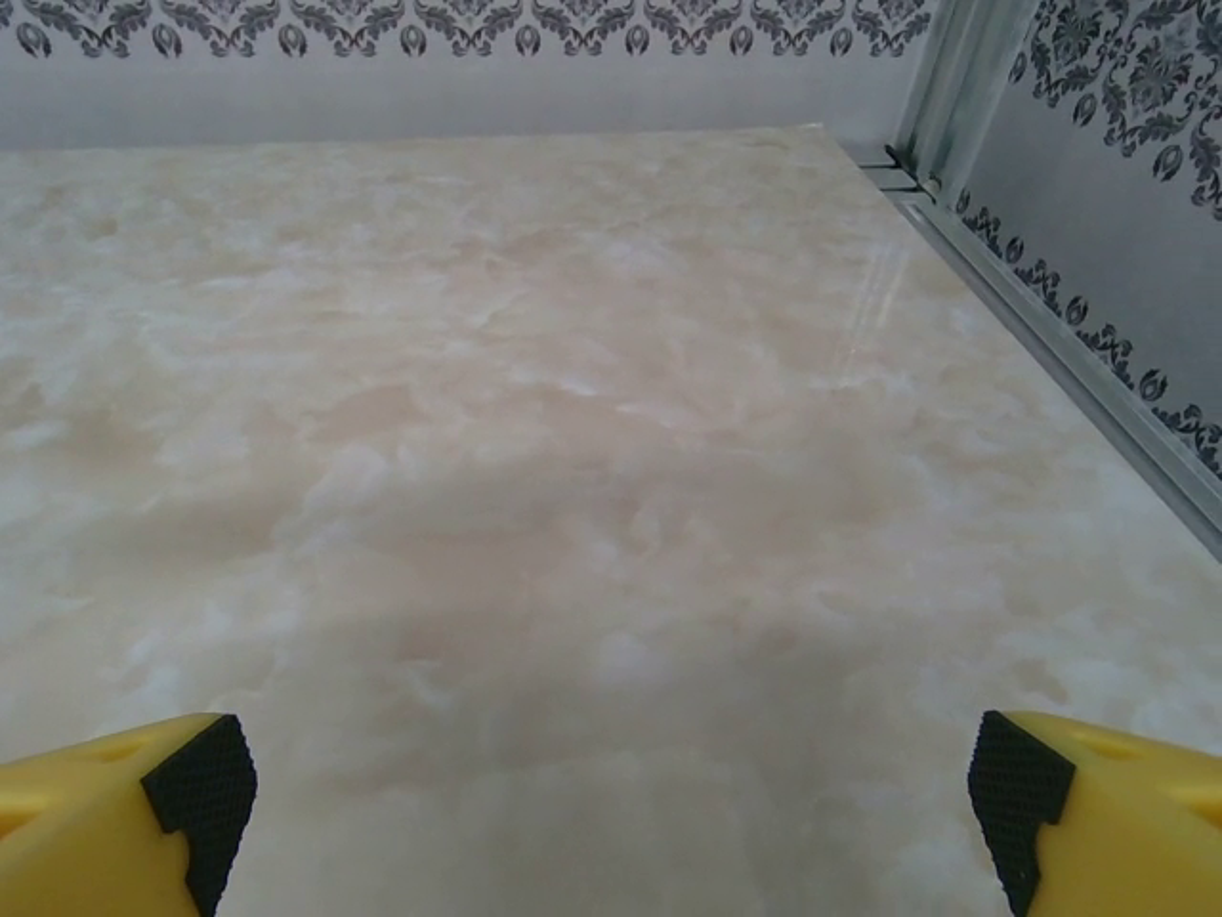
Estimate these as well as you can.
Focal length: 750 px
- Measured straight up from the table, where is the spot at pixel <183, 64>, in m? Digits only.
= 0.034
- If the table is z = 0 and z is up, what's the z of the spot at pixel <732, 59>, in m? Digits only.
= 0.034
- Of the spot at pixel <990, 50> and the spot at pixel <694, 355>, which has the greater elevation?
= spot at pixel <990, 50>
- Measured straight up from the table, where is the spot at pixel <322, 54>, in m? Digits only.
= 0.038
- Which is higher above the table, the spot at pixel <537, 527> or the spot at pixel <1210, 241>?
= spot at pixel <1210, 241>
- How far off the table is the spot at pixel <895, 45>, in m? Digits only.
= 0.042
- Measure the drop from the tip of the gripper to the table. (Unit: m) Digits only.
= 0.083
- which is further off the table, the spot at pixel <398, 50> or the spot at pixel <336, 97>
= spot at pixel <398, 50>
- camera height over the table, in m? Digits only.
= 0.175
